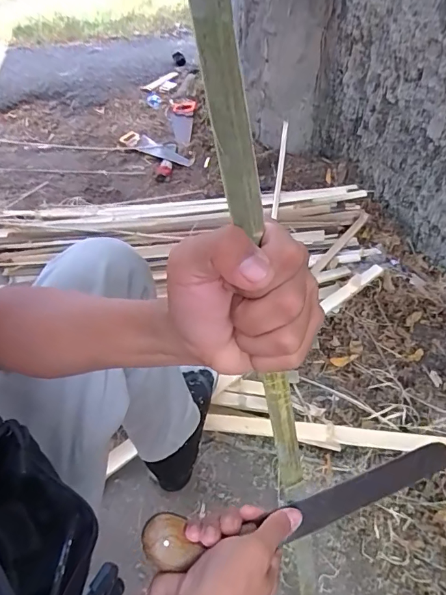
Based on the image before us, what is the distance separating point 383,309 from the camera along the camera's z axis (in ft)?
3.321

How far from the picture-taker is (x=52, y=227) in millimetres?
1393

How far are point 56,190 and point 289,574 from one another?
1.499 m

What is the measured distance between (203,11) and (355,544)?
78.7cm

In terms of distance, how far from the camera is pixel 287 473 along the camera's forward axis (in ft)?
1.149

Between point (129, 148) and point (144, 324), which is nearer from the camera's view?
point (144, 324)

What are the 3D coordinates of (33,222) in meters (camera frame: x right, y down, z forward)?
(-0.608, -0.242, 1.438)

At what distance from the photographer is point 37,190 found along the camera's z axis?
168.1cm

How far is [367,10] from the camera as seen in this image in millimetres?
1247

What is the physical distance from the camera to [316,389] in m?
0.940

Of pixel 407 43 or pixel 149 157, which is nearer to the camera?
pixel 407 43

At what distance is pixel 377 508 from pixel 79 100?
231.6 cm

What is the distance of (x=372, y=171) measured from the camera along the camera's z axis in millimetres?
1361

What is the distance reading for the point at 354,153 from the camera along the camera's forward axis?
56.70 inches

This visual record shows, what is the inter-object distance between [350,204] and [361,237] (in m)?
0.133

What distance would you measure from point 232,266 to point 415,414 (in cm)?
75.7

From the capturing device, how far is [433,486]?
2.419ft

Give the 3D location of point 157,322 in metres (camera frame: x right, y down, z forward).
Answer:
(-0.044, 0.016, 0.292)

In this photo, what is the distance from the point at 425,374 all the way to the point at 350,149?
0.827m

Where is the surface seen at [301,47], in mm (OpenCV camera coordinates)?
(263, -834, 1497)

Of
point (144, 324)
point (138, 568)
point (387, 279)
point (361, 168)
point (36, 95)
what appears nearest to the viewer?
point (144, 324)

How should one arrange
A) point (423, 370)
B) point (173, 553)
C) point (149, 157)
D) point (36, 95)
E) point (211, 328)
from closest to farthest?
1. point (211, 328)
2. point (173, 553)
3. point (423, 370)
4. point (149, 157)
5. point (36, 95)

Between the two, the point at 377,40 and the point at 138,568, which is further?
the point at 377,40
